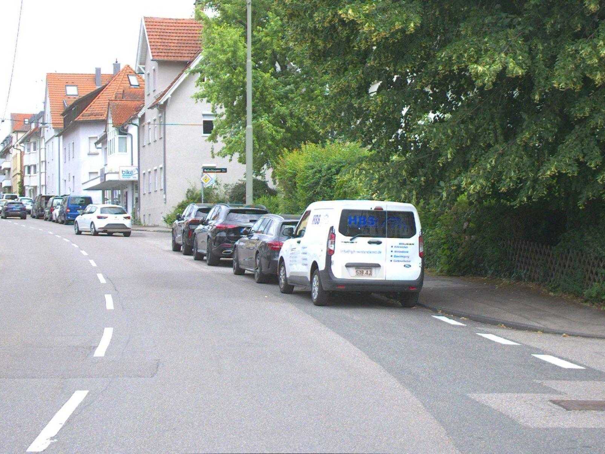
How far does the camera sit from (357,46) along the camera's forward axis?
81.8 ft

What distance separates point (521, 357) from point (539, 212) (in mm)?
10079

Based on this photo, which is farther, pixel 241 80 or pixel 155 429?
pixel 241 80

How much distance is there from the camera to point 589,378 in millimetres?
13276

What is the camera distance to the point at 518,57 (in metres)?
20.3

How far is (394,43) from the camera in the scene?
72.0 feet

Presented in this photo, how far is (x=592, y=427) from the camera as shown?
990 centimetres

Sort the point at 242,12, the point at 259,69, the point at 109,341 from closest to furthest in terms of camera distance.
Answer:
the point at 109,341 → the point at 259,69 → the point at 242,12

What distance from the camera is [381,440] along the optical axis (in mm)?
9008

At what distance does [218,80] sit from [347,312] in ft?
140

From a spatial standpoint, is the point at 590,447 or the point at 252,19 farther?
the point at 252,19

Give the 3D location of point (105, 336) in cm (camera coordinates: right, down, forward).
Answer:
(-250, 138, 1641)

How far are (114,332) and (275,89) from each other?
40328 mm

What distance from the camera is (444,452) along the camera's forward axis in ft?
28.1

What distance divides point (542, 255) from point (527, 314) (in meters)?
3.49

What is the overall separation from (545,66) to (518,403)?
1049 centimetres

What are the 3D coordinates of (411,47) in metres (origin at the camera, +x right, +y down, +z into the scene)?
(1.84, -3.02, 21.99)

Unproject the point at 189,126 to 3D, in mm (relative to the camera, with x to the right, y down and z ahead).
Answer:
(-6430, -5670, 73588)

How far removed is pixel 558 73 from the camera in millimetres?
20457

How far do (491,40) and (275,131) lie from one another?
35.7 m

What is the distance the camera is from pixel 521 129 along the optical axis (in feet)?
80.2

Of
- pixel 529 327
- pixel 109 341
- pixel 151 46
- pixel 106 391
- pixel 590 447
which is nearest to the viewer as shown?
pixel 590 447

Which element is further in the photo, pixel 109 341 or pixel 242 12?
pixel 242 12
